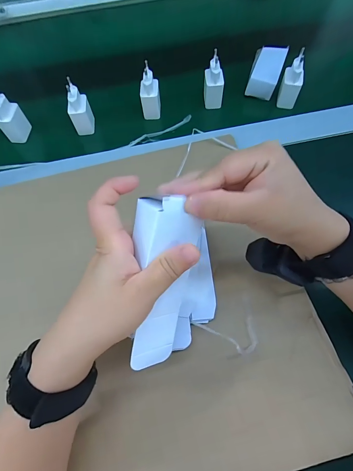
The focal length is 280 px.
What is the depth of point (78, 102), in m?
0.413
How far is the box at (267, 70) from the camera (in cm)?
47.5
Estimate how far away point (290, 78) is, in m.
0.419
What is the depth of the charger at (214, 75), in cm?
44.0
